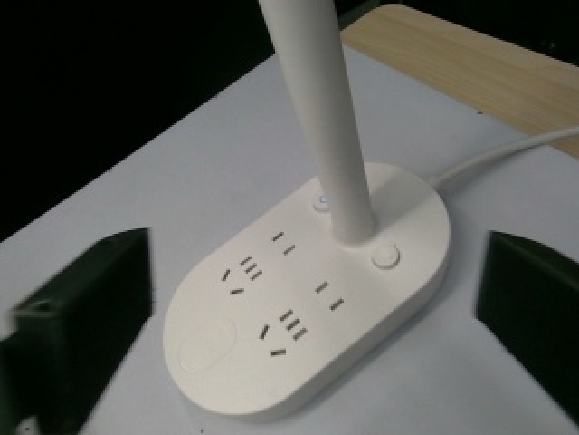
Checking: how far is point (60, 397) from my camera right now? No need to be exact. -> around 59 mm
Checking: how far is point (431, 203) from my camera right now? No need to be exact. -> around 226 mm
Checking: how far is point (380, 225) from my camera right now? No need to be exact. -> around 225 mm
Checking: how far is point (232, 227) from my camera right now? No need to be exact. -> around 292 mm
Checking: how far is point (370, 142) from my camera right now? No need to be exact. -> around 304 mm
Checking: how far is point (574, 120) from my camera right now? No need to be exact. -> around 292 mm
